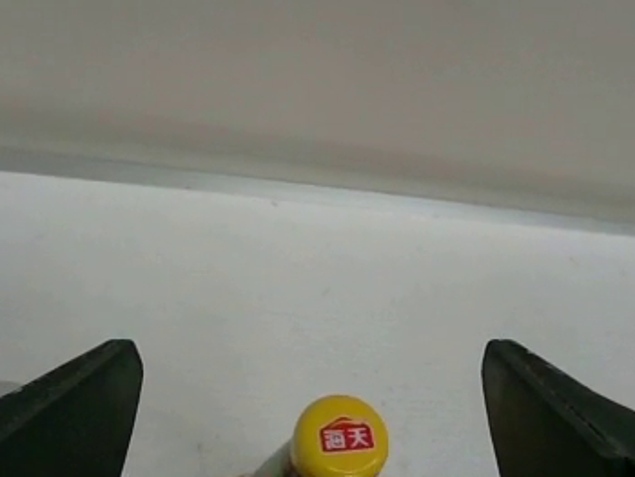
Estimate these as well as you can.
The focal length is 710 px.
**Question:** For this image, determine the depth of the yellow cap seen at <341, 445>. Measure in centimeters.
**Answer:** About 23.7 centimeters.

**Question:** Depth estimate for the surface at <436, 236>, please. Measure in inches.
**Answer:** 22.2 inches.

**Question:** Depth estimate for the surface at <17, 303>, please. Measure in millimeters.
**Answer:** Maybe 450 millimeters.

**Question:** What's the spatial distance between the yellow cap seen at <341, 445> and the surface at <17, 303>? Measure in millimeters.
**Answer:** Roughly 293 millimeters in a straight line.

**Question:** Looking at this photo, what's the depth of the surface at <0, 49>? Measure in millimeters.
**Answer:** 469 millimeters, roughly.

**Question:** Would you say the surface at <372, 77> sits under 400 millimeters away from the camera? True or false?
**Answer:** False

